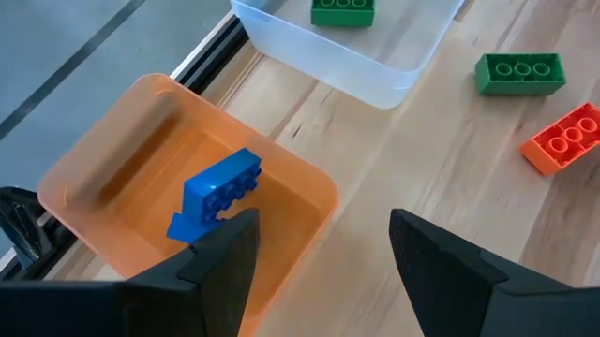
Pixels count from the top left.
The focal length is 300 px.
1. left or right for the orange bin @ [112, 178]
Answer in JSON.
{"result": "left"}
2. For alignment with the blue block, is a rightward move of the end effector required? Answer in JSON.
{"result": false}
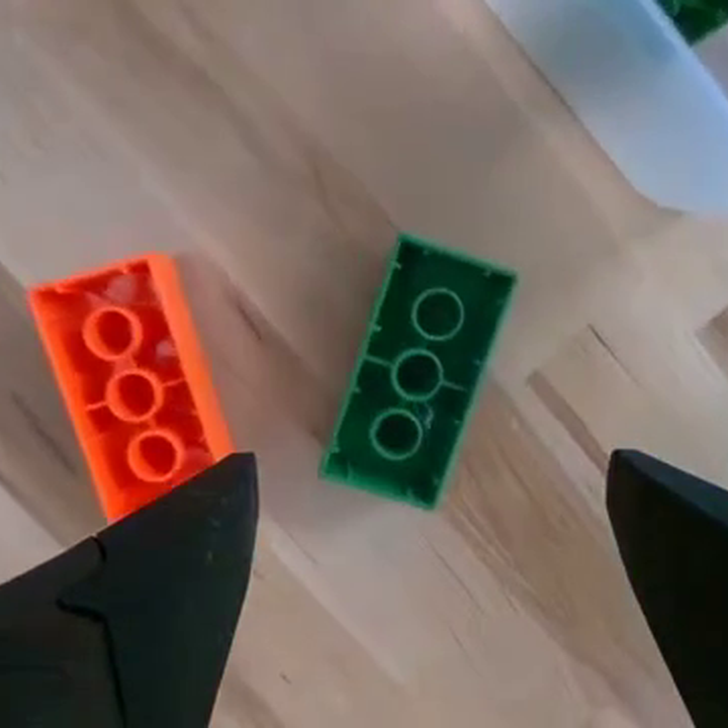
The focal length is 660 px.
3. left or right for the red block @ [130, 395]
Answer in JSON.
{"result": "left"}
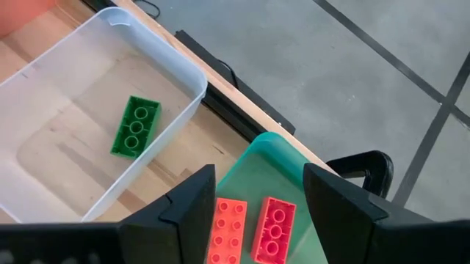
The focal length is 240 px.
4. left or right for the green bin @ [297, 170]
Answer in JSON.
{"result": "right"}
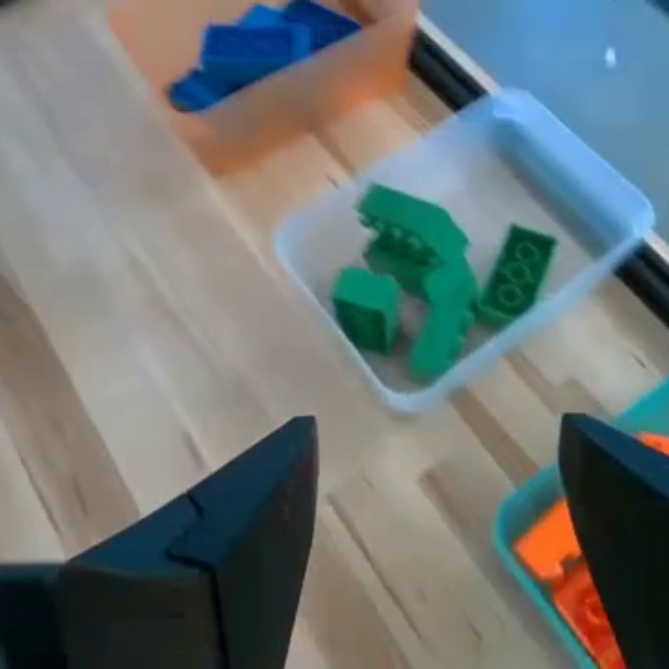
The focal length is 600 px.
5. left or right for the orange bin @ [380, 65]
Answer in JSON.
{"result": "left"}
